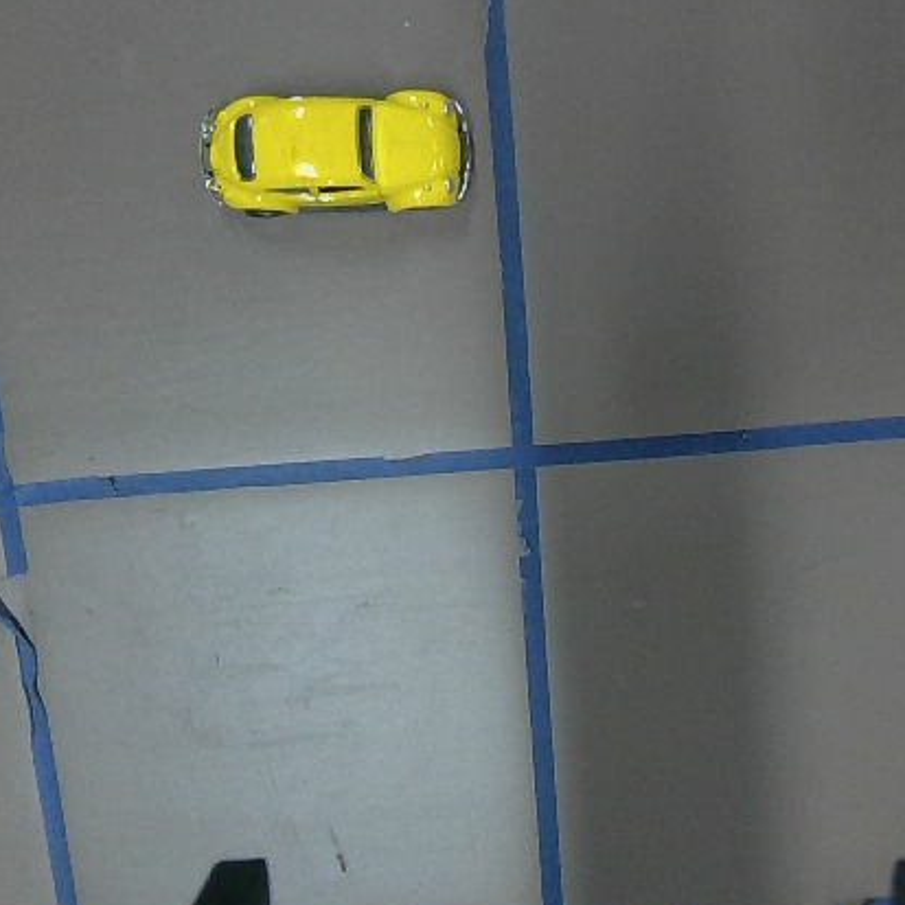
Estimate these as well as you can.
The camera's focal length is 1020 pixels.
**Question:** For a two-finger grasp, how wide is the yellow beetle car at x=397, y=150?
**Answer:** Just about 0.043 m.

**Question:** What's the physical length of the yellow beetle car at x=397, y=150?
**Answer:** Approximately 0.115 m.

